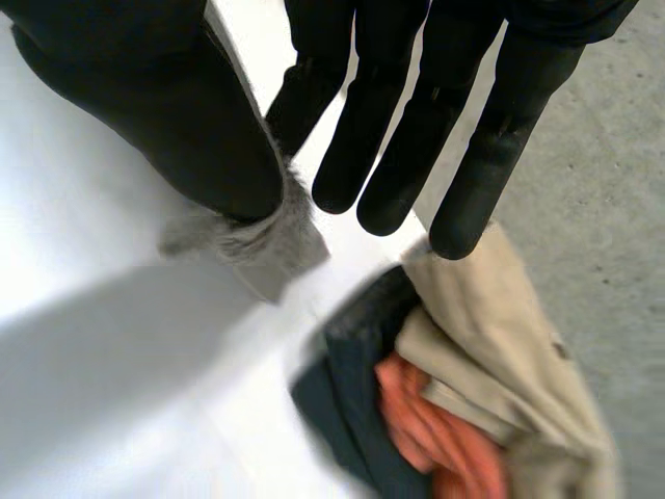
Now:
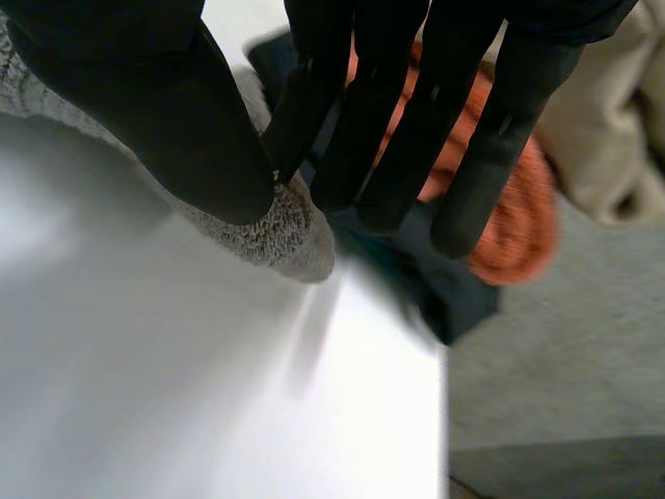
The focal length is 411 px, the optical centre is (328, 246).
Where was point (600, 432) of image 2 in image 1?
out of view
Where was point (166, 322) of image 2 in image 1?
out of view
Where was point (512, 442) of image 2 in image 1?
out of view
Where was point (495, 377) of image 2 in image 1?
out of view
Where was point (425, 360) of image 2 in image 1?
out of view
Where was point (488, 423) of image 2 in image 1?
out of view
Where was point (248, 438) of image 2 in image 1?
out of view
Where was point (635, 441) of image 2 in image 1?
out of view
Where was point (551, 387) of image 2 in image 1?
out of view
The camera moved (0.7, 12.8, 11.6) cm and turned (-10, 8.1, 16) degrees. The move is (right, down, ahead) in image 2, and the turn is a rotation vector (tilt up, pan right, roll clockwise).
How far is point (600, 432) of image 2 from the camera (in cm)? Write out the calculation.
Same point in image 1: out of view, so can't triangulate
Estimated depth ≈ 96.4 cm
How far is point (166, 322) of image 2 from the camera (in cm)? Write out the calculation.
Same point in image 1: out of view, so can't triangulate
Estimated depth ≈ 16.7 cm
